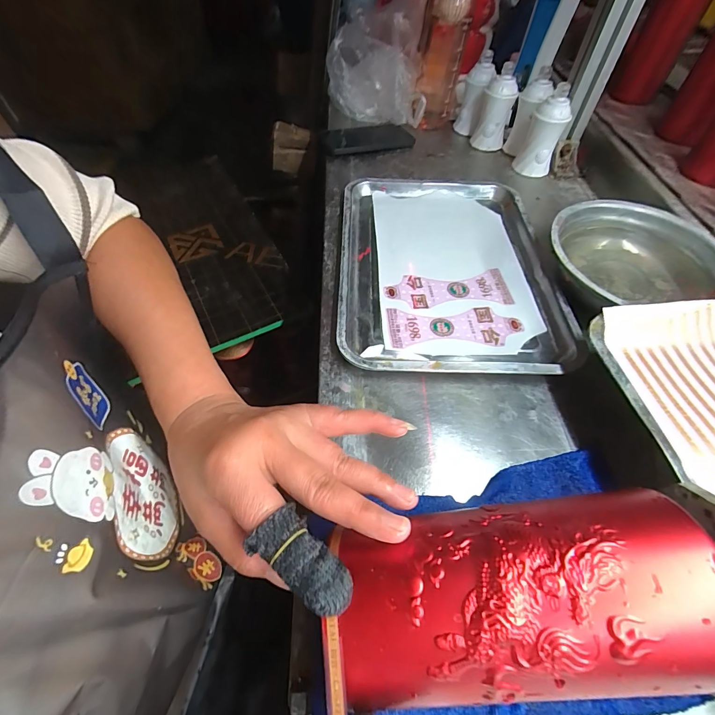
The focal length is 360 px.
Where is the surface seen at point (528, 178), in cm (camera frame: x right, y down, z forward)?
(29.0, -30.4, 60.2)

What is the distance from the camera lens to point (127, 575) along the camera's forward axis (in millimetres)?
187

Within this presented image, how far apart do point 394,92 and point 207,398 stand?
2.290 ft

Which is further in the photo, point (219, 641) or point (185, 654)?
point (219, 641)

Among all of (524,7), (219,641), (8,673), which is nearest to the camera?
(8,673)

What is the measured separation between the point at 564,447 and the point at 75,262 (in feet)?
1.370

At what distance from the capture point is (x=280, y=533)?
6.72 inches

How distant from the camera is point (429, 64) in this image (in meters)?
0.708

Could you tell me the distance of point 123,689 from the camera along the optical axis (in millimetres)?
174

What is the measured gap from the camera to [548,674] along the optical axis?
14.5cm

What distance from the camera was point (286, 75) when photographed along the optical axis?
1258 millimetres

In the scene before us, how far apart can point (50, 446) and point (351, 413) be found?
15.3cm

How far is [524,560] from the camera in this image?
158 mm

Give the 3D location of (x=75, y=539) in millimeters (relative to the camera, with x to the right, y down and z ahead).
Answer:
(-132, 85, 166)

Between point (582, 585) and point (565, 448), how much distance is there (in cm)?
20.0

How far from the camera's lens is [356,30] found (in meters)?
0.701

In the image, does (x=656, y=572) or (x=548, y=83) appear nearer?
(x=656, y=572)

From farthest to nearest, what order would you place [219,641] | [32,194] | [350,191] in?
1. [350,191]
2. [219,641]
3. [32,194]

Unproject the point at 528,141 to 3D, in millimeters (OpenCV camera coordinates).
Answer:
(282, -356, 584)

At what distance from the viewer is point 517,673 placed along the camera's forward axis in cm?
14.8

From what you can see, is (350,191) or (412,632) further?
(350,191)

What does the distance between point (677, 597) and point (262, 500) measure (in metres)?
0.180

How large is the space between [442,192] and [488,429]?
391 mm
